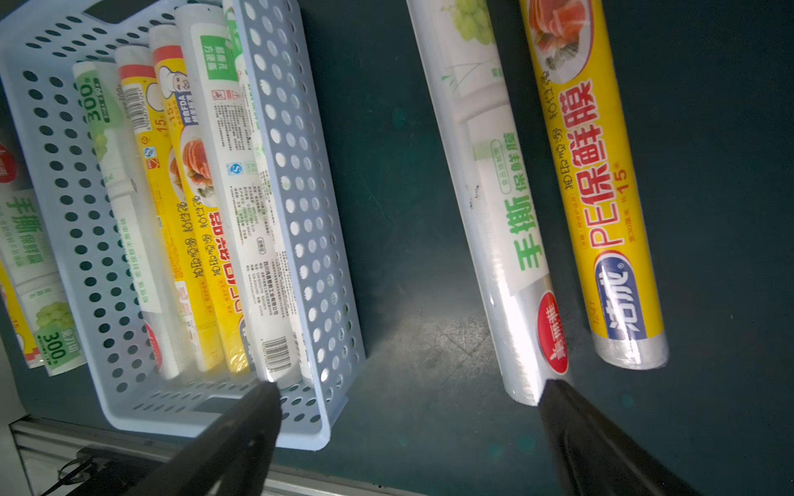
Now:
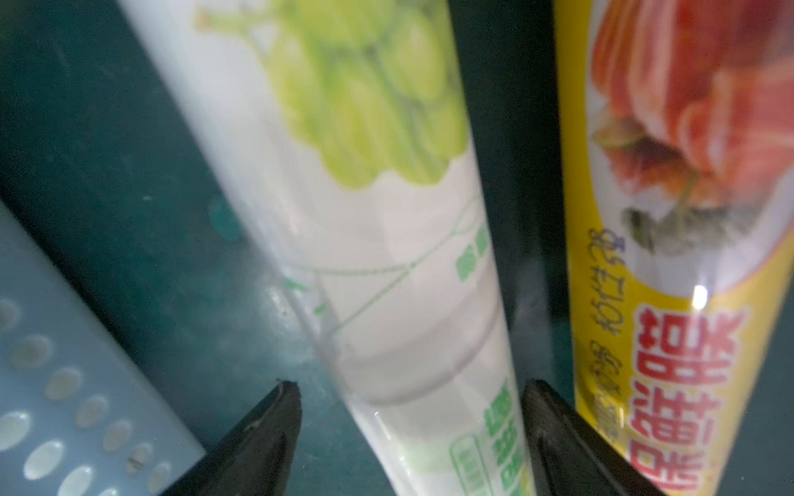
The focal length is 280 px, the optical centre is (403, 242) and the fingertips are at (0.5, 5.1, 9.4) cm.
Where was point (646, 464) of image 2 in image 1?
[586, 187]
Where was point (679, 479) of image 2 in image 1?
[602, 190]
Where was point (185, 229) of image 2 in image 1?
[381, 124]
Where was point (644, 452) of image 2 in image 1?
[582, 179]
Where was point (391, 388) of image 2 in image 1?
[469, 111]
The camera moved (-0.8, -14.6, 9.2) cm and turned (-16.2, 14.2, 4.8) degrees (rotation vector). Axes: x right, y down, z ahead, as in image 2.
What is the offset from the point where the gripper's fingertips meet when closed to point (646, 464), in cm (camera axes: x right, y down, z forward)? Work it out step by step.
Match in image 1: (586, 187)
Lens distortion: small
With the camera's turn undone = (586, 187) rotated by (16.2, -14.2, -4.8) degrees = (504, 97)
Disparity in y = 97 - 464 = -367 px
Pixels from centre = 97 - 242 = -145 px
Depth = (focal length * move down - pixels from centre * move ahead) / disparity = (280 * (-14.6) - (-145) * 9.2) / (-367) = (-4088 - (-1334)) / (-367) = -2754 / (-367) = 7.5 cm
Right of the camera: about 6.5 cm
Down from the camera: about 5.6 cm
From the fingertips = (right, down, depth) - fingertips = (6.5, 5.6, 7.5) - (0.5, 5.1, 9.4) = (6.0, 0.5, -1.9) cm
Would the fingertips close on that exact spot? no
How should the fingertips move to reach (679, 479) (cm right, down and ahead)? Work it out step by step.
Match in image 1: (602, 190)
Lens distortion: small
With the camera's turn undone = (602, 190) rotated by (16.2, -14.2, -4.8) degrees = (517, 100)
Disparity in y = 100 - 479 = -379 px
Pixels from centre = 100 - 242 = -142 px
Depth = (focal length * move down - pixels from centre * move ahead) / disparity = (280 * (-14.6) - (-142) * 9.2) / (-379) = (-4088 - (-1306.4)) / (-379) = -2781.6 / (-379) = 7.3 cm
Right of the camera: about 7.2 cm
Down from the camera: about 5.9 cm
From the fingertips = (right, down, depth) - fingertips = (7.2, 5.9, 7.3) - (0.5, 5.1, 9.4) = (6.7, 0.8, -2.1) cm
Would the fingertips close on that exact spot? no
